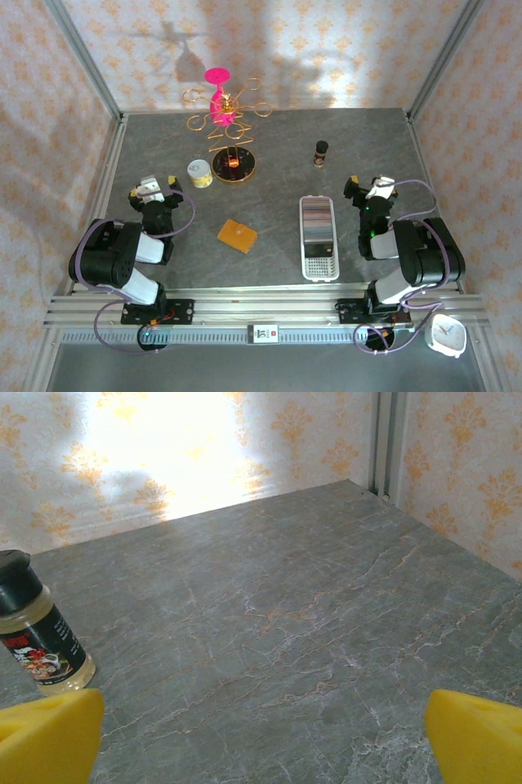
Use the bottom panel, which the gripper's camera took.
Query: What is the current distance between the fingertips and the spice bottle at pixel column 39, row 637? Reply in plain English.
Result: The spice bottle at pixel column 39, row 637 sits 18.3 cm from the gripper's fingertips.
